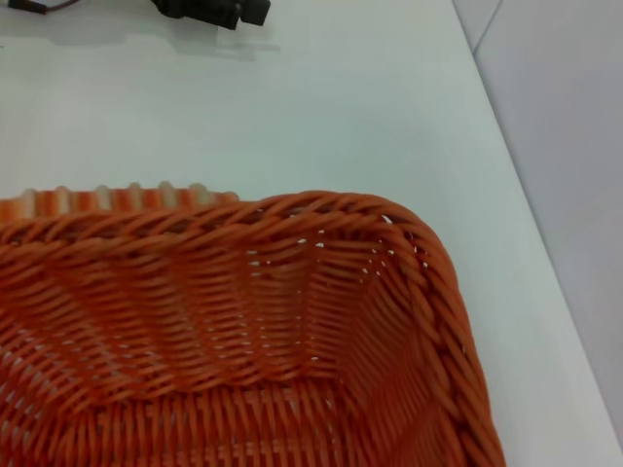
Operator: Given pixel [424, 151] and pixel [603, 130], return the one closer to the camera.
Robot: It looks like pixel [603, 130] is nearer.
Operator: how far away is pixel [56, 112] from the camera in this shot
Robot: That's 42.9 centimeters.
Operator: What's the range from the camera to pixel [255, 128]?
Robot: That's 45.5 centimeters.
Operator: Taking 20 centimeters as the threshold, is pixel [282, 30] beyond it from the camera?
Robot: Yes.
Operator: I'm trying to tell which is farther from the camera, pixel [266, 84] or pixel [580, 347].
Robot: Pixel [266, 84] is more distant.
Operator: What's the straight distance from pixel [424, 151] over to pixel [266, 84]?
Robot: Around 14.3 centimeters, point to point.
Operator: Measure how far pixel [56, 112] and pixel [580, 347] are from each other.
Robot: About 39.1 centimeters apart.
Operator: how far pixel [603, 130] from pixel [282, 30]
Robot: The distance is about 29.9 centimeters.
